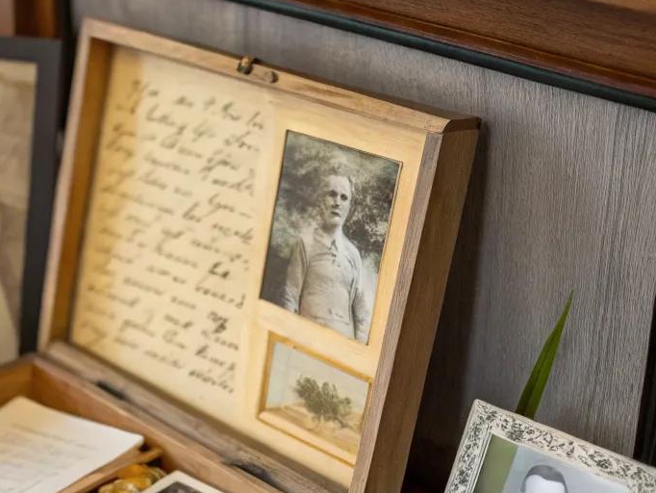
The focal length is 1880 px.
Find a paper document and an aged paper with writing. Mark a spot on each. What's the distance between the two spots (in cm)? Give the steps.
Paper document: at (1, 464), depth ≈ 105.2 cm
Aged paper with writing: at (172, 229), depth ≈ 107.9 cm
Offset in the image plane ≈ 16.3 cm
Depth offset = 107.9 - 105.2 = 2.7 cm
Straight-line distance = √(offset in the image plane² + depth offset²) = √(16.3² + 2.7²) = 16.5 cm
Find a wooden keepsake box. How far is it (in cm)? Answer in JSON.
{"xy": [204, 359], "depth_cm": 105.8}
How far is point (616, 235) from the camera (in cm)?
92.2
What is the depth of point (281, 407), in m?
1.019
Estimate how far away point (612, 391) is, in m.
0.941
